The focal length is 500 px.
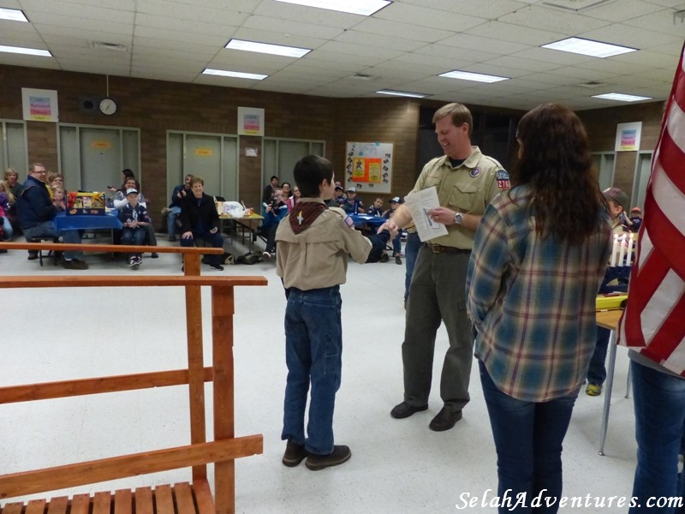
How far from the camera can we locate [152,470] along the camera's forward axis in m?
1.51

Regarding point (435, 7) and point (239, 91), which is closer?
point (435, 7)

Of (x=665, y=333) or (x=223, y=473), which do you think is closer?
(x=665, y=333)

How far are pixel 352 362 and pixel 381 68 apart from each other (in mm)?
5657

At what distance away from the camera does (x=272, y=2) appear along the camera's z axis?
16.3 ft

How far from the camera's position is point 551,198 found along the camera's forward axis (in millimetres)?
1368

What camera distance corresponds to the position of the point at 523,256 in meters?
1.44

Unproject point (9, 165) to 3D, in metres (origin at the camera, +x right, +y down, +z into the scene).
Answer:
(-5.98, -1.64, 8.91)

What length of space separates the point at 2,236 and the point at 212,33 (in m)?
4.26

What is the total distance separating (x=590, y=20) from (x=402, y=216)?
4112 mm

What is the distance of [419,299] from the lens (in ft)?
8.56

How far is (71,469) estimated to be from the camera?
1.44 m

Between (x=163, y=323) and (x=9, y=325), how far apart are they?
46.4 inches

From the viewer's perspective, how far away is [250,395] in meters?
2.91

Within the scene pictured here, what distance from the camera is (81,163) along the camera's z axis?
30.8 feet

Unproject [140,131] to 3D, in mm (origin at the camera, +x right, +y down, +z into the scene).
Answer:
(-3868, -2406, 9516)

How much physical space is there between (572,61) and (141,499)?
7.37 m

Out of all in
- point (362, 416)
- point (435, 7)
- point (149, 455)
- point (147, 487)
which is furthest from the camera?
point (435, 7)

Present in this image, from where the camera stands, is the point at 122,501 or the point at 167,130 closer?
the point at 122,501

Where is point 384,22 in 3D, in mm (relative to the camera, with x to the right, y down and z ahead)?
(471, -2603, 5516)

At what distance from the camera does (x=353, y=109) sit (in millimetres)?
10766

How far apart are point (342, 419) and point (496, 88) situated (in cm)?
807

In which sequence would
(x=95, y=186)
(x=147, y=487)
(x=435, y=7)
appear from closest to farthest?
(x=147, y=487), (x=435, y=7), (x=95, y=186)
